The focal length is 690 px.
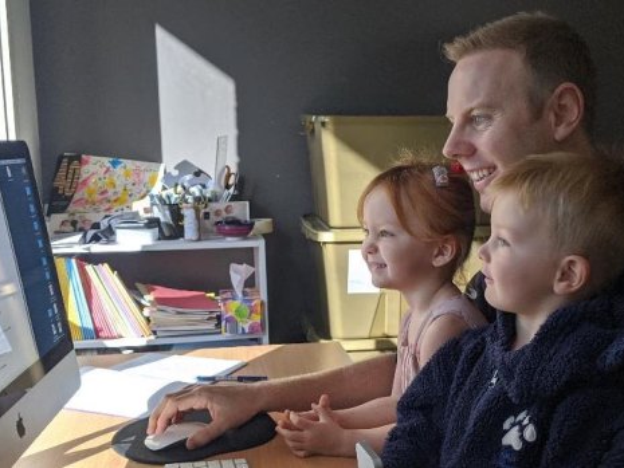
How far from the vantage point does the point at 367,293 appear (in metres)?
2.60

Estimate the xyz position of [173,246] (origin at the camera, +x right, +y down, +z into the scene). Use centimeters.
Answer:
(-50, 4, 247)

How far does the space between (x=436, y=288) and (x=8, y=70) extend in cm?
176

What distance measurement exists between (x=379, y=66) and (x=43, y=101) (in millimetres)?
1394

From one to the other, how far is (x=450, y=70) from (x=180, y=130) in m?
1.17

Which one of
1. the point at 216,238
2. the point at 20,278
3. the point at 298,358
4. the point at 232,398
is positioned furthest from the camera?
the point at 216,238

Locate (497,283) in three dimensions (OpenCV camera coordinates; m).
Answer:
(0.25, 0.07, 0.96)

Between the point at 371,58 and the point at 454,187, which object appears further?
the point at 371,58

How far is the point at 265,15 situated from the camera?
9.37 ft

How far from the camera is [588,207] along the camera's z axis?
0.87 meters

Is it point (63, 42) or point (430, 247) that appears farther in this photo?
point (63, 42)

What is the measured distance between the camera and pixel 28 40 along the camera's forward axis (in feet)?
8.78

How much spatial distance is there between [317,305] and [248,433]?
1.90m

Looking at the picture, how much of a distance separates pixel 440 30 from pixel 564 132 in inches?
76.1

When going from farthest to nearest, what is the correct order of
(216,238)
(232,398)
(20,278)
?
(216,238) → (232,398) → (20,278)

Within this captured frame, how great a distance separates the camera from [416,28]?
296 cm

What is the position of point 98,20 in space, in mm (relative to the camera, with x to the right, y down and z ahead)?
(-865, -865, 2774)

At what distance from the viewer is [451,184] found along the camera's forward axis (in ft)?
4.40

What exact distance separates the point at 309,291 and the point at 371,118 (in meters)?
0.86

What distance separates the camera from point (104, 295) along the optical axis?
8.07ft

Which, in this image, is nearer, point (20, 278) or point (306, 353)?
point (20, 278)

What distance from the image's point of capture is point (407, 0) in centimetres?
294

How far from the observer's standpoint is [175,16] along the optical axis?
2819 millimetres
